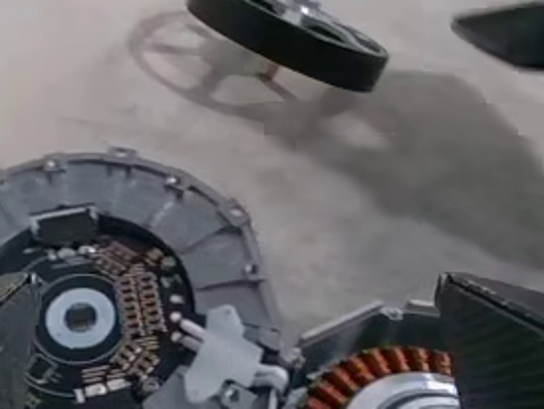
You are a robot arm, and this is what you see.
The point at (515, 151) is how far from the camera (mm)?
337 mm
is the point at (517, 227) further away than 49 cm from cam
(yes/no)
no
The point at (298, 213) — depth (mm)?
259 mm
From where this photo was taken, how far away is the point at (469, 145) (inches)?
12.9 in
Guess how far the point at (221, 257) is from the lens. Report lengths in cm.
18.0 cm
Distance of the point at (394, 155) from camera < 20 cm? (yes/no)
no
